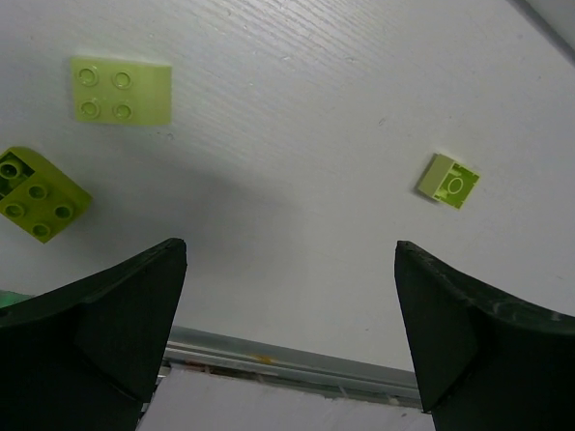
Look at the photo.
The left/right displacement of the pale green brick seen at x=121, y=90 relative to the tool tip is 9 cm to the left.
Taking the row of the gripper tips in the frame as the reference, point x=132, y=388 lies below it.
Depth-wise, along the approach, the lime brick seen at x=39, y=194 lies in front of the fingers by 5 cm.
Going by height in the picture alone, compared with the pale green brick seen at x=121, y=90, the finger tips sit lower.
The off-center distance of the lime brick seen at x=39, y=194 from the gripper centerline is 14 cm to the left.
